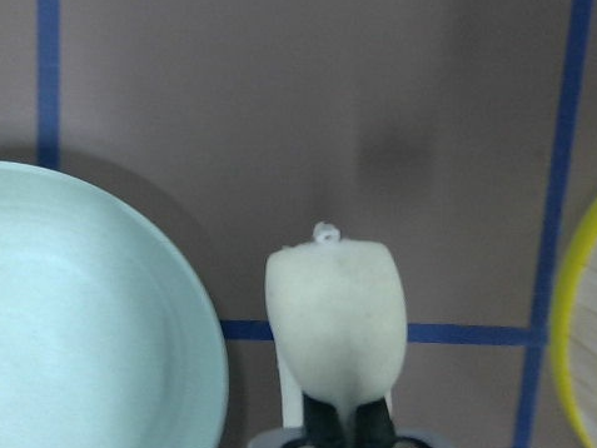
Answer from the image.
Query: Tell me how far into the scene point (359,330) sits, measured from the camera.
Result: Looks like 16.1 cm.
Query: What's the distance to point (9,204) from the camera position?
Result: Approximately 25.9 cm.
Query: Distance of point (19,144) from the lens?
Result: 26.0 cm, roughly.
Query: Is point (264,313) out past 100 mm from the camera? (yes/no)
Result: Yes
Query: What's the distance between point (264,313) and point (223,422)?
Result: Roughly 6.0 cm.
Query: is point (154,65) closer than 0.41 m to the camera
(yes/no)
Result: Yes
